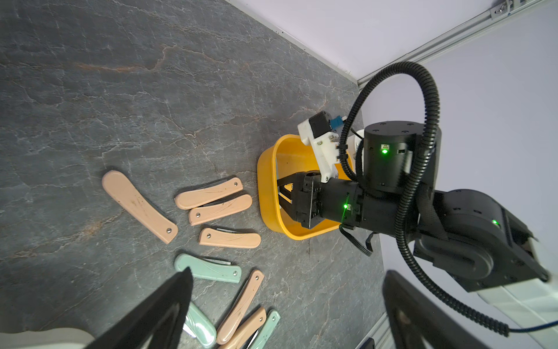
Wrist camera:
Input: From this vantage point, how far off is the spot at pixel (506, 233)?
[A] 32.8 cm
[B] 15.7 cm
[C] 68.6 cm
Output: B
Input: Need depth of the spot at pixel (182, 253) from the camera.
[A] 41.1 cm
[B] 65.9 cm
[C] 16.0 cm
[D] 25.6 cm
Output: D
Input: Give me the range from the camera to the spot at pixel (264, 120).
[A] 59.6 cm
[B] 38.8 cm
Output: B
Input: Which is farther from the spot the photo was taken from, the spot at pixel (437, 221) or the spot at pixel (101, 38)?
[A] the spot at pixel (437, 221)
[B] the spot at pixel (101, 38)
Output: B
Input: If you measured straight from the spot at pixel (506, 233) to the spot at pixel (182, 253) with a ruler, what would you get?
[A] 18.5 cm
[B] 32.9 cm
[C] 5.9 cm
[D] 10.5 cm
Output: B
